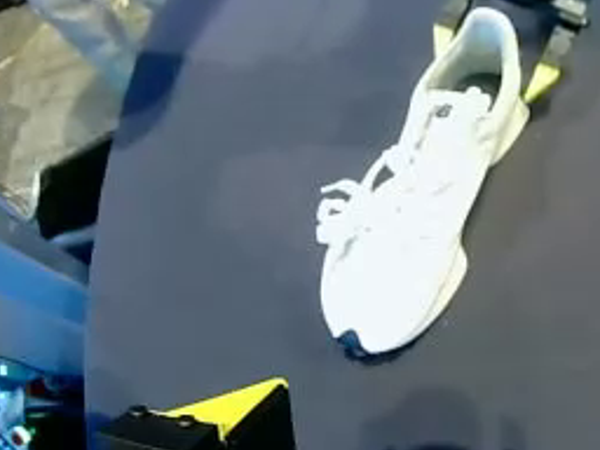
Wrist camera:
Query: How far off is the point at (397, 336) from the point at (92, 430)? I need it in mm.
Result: 322 millimeters.
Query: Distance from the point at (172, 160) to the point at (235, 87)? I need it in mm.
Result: 105 millimeters.
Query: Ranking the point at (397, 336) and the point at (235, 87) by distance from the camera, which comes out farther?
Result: The point at (235, 87).
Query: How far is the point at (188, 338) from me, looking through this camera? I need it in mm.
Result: 442 millimeters.
